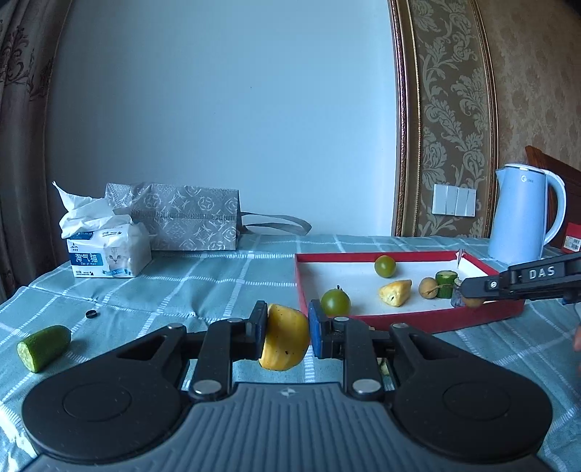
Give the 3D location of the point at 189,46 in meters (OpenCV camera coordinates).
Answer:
(-0.314, -0.621, 0.658)

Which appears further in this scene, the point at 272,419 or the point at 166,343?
the point at 166,343

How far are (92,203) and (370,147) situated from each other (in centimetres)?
70.8

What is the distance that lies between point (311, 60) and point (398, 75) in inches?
10.24

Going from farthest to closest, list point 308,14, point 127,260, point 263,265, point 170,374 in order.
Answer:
point 308,14
point 263,265
point 127,260
point 170,374

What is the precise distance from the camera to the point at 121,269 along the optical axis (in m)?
0.371

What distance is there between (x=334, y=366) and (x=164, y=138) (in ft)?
2.600

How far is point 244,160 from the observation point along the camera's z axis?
759 mm

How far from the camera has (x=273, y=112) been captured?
72.3cm

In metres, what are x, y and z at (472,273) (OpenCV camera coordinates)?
(0.321, 0.054, 0.393)

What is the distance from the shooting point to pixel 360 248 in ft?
1.845

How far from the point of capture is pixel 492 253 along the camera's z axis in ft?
1.681

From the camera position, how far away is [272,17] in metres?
0.631

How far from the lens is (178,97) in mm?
704

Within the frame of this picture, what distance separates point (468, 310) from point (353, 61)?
0.743 metres

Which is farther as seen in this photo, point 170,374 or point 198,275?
point 198,275

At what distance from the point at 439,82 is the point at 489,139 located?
256 mm

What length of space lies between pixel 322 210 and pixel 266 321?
69.1 centimetres

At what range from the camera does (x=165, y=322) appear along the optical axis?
0.898 ft

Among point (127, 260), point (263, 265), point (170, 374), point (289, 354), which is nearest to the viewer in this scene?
point (170, 374)

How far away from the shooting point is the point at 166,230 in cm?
48.5

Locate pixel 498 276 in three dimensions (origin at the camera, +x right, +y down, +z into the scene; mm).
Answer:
(161, 26, 162)
